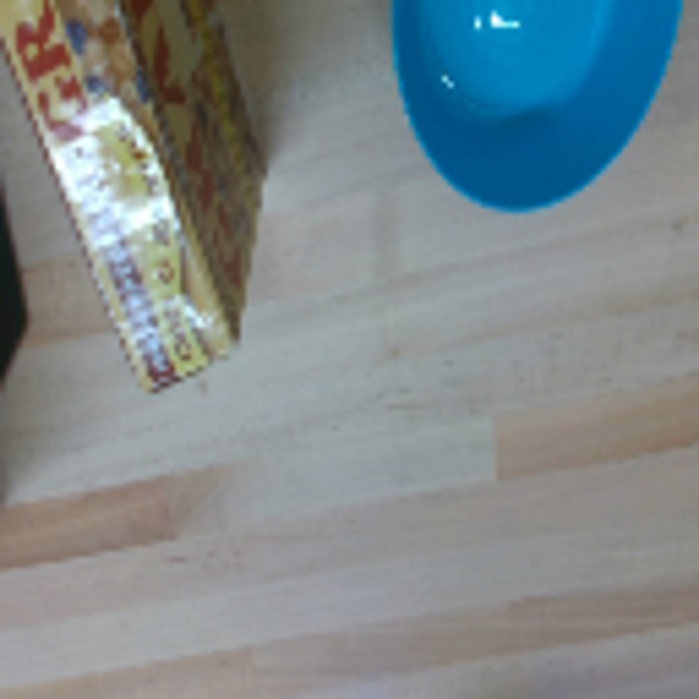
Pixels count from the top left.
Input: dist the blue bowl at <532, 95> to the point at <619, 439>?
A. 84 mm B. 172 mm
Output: B
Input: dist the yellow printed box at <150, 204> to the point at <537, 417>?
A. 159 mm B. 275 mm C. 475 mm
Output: B
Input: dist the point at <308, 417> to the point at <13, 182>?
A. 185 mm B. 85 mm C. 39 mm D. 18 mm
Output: A
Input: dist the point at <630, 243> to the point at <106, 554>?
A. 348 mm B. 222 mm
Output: A
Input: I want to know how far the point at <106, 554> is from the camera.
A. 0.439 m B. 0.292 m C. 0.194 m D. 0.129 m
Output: A
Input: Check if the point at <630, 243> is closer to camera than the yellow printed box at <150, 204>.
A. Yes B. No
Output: B
